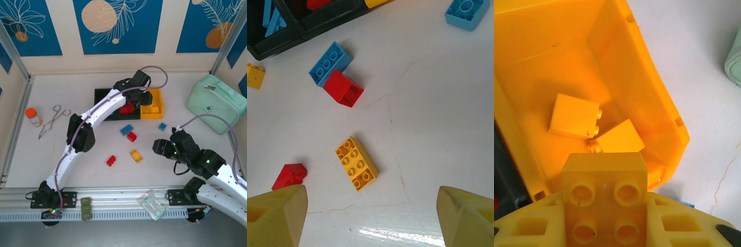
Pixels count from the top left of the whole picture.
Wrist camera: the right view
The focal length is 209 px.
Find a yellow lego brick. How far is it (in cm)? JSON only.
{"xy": [604, 196], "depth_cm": 7.6}
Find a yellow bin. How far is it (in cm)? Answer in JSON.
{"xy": [651, 95], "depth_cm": 16.9}
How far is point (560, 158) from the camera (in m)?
0.20
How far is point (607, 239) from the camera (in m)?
0.08
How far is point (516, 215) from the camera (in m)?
0.07
